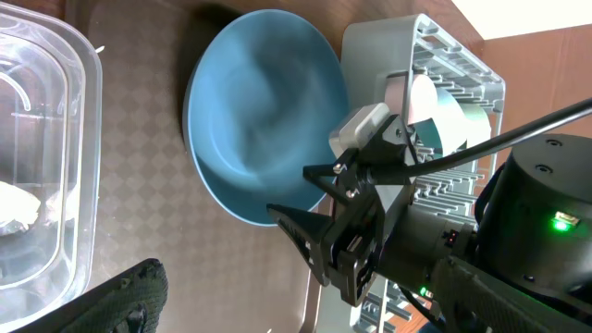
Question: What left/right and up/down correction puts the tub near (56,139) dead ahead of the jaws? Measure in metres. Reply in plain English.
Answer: 0.164 m to the left and 0.000 m up to line up with the tub near (56,139).

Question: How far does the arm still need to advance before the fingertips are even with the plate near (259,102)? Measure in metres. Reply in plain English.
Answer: That'd be 0.253 m.

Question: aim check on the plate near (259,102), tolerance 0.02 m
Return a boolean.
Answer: False

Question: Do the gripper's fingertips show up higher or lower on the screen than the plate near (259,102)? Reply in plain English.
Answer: In the shot, the gripper's fingertips appear lower than the plate near (259,102).

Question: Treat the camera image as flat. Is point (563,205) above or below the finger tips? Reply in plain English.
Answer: In the camera image, point (563,205) is above the finger tips.

